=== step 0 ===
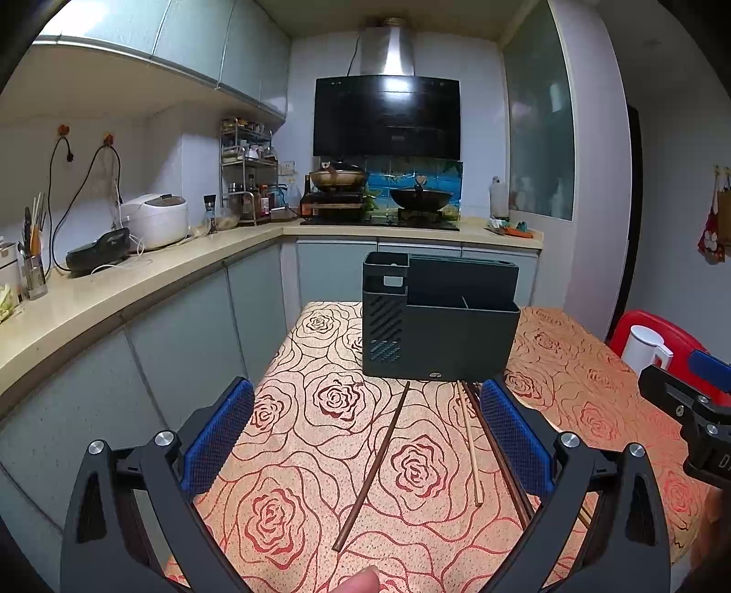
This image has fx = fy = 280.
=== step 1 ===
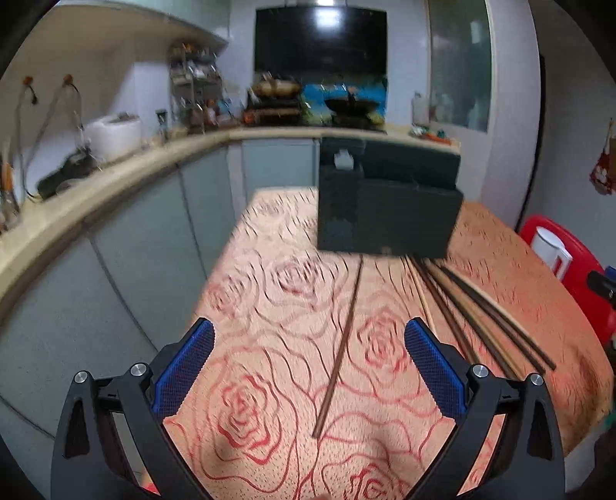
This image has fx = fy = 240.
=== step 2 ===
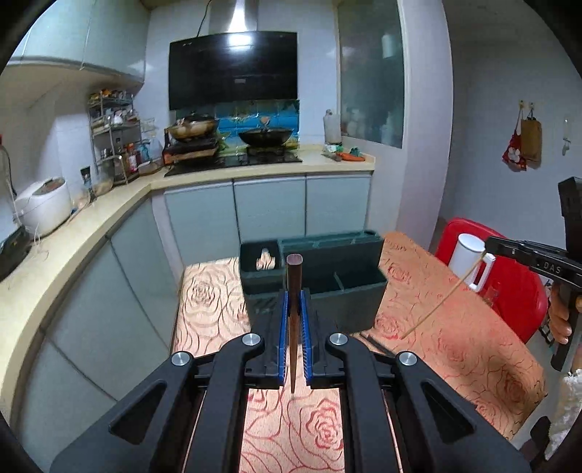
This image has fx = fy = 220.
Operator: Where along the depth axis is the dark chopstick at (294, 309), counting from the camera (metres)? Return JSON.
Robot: {"result_m": 0.11}
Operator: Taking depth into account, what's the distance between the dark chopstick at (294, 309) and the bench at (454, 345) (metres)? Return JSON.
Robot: {"result_m": 0.39}
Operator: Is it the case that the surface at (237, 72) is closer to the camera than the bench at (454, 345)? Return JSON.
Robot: {"result": false}
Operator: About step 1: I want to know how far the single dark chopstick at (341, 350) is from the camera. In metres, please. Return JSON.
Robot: {"result_m": 0.22}
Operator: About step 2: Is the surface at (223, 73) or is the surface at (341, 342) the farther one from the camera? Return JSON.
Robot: {"result": "surface at (223, 73)"}
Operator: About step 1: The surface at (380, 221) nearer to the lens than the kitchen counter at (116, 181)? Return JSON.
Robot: {"result": true}
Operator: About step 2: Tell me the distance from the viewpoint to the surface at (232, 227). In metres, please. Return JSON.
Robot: {"result_m": 1.15}
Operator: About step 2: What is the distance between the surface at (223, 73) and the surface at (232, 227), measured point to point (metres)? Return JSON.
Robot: {"result_m": 0.98}
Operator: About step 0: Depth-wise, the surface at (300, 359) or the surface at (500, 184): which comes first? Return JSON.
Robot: {"result": "surface at (300, 359)"}
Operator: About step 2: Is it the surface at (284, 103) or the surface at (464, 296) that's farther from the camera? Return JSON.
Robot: {"result": "surface at (284, 103)"}
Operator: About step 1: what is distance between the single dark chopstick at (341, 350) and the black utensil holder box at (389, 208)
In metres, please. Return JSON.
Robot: {"result_m": 0.19}
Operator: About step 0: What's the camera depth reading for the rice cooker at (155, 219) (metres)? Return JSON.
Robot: {"result_m": 0.77}
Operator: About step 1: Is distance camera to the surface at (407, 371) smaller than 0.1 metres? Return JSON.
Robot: {"result": false}
